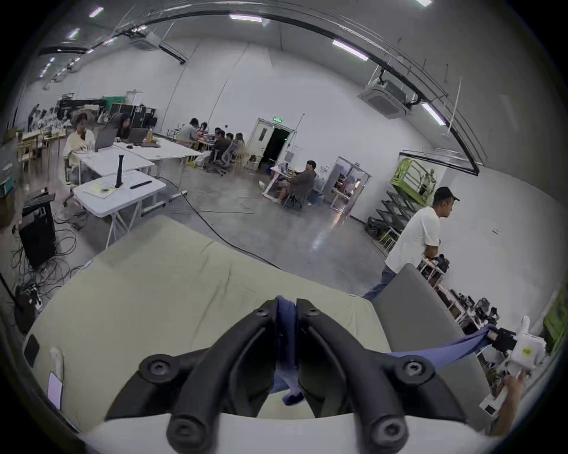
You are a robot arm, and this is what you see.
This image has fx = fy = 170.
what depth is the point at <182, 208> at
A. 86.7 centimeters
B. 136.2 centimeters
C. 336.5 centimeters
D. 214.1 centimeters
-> D
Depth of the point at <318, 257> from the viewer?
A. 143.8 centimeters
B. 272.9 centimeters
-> B
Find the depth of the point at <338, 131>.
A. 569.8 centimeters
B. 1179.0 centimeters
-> A
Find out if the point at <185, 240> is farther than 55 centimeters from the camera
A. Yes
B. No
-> A
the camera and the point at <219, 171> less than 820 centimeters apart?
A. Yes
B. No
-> A
